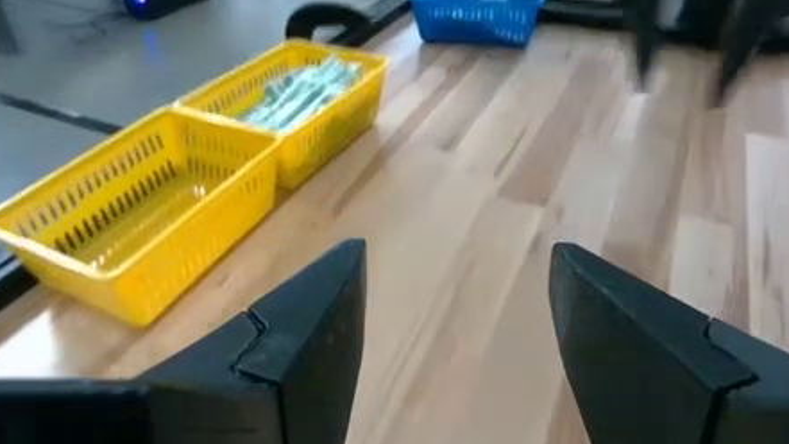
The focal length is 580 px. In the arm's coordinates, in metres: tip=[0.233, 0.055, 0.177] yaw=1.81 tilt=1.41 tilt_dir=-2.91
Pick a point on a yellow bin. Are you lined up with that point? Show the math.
Yellow bin: at (127, 222)
Where the gripper would land if it went straight down: below the image
Gap right in the image: about -0.212 m
Gap up in the image: about 0.258 m
Image right, in the arm's axes = (cos(yaw), sin(yaw)) = (cos(1.81), sin(1.81)) = (-0.237, 0.972)
Image up, in the arm's axes = (-sin(yaw), cos(yaw)) = (-0.972, -0.237)
Move = gap right * image right + gap up * image up = -0.212 * (-0.237, 0.972) + 0.258 * (-0.972, -0.237) = (-0.201, -0.267) m
New position = tip + move = (0.233, 0.055) + (-0.201, -0.267) = (0.032, -0.212) m
Length of the move = sqrt((-0.201)^2 + (-0.267)^2) = 0.334 m
Lined up (within 0.02 m)? 0.334 >= 0.02, so no
